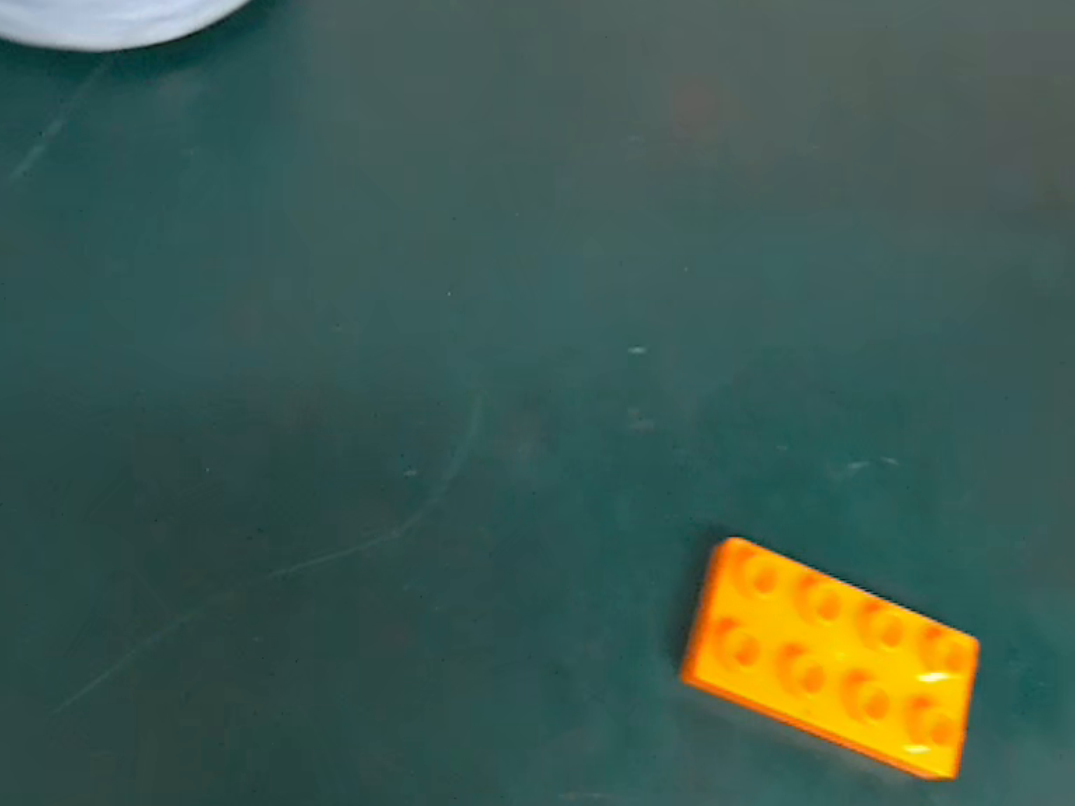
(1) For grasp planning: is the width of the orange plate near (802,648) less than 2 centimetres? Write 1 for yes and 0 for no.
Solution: 0
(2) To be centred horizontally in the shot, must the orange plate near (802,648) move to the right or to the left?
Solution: left
